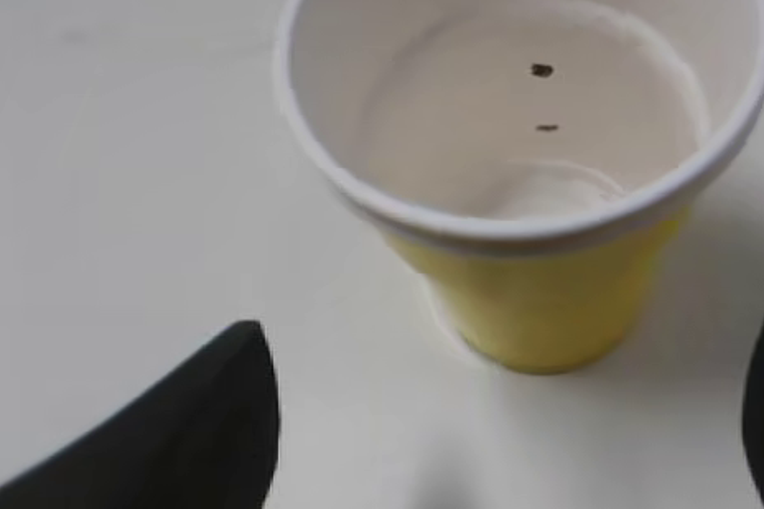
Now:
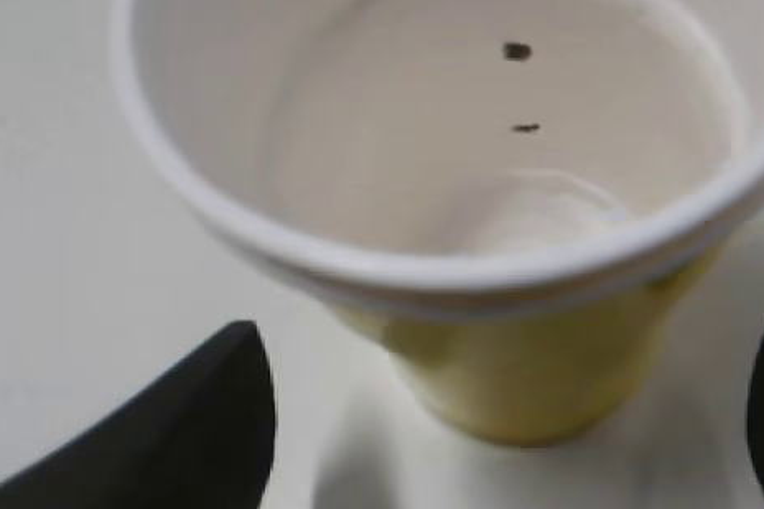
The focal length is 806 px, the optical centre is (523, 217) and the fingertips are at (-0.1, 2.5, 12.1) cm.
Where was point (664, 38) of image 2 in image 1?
[650, 63]
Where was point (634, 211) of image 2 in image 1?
[625, 187]
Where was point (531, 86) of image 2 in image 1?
[551, 96]
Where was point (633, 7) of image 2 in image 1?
[627, 39]
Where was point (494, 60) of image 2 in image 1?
[524, 76]
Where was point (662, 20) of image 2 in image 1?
[649, 49]
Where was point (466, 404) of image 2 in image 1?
[499, 335]
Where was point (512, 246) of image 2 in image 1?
[531, 216]
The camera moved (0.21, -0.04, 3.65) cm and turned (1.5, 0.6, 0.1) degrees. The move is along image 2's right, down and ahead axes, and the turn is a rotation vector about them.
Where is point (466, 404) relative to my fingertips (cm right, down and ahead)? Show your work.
Match in image 1: (499, 335)
Lens distortion: small
With the camera's turn undone = (499, 335) rotated by (-1.5, -0.6, -0.1) degrees = (491, 357)
Shift in y = 357 - 404 = -47 px
Pixels from centre = 357 - 217 = 140 px
Depth = (focal length * move down - pixels from centre * move ahead) / shift = (806 * (-0.04) - 140 * 3.65) / (-47) = (-32.24 - 511) / (-47) = -543.24 / (-47) = 11.6 cm
Right of the camera = (x - centre x) * depth / focal length = (466 - 523) * 11.6 / 806 = -0.8 cm
Down from the camera = (y - centre y) * depth / focal length = (404 - 217) * 11.6 / 806 = 2.7 cm
From the fingertips = (right, down, depth) - fingertips = (-0.8, 2.7, 11.6) - (-0.1, 2.5, 12.1) = (-0.7, 0.2, -0.5) cm
Between the fingers? yes
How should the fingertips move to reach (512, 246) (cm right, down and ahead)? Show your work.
Match in image 1: (531, 216)
Lens distortion: small, but the parallax is too slight for a reliable depth
Depth by eye ≈ 15.5 cm
Right of the camera = (x - centre x) * depth / focal length = (512 - 523) * 15.5 / 806 = -0.2 cm
Down from the camera = (y - centre y) * depth / focal length = (246 - 217) * 15.5 / 806 = 0.6 cm
From the fingertips = (right, down, depth) - fingertips = (-0.2, 0.6, 15.5) - (-0.1, 2.5, 12.1) = (-0.1, -1.9, 3.4) cm
Between the fingers? no
